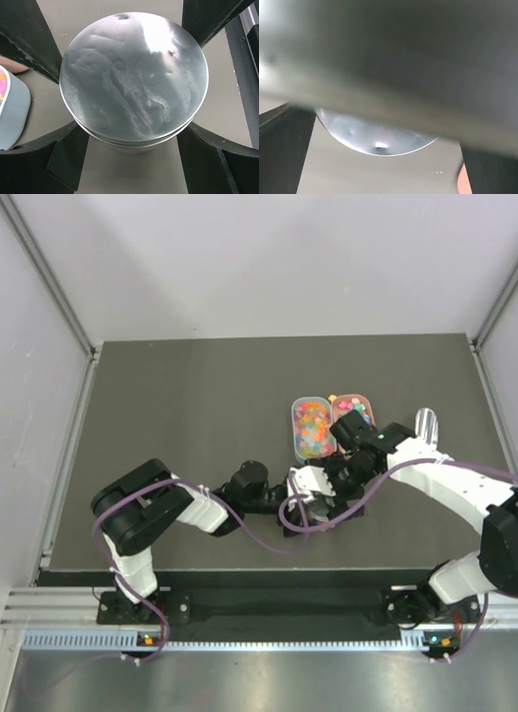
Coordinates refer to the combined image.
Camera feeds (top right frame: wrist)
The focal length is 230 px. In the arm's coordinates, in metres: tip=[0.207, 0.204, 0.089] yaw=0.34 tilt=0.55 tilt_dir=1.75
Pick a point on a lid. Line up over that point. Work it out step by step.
Lid: pixel (376, 138)
Spot straight below the gripper: (376, 61)
Error right in the image ≈ -0.006 m
Error up in the image ≈ -0.012 m
Image right, in the arm's axes = (cos(yaw), sin(yaw)) = (cos(0.34), sin(0.34)) = (0.943, 0.333)
Image up, in the arm's axes = (-sin(yaw), cos(yaw)) = (-0.333, 0.943)
Move = error right · image right + error up · image up = -0.006 · (0.943, 0.333) + (-0.012) · (-0.333, 0.943) = (-0.002, -0.013) m
Goal = tip + move = (0.207, 0.204) + (-0.002, -0.013) = (0.205, 0.191) m
Distance to move = √((-0.002)² + (-0.013)²) = 0.013 m
Lined up before moving (within 0.02 m)? 0.013 < 0.02, so yes
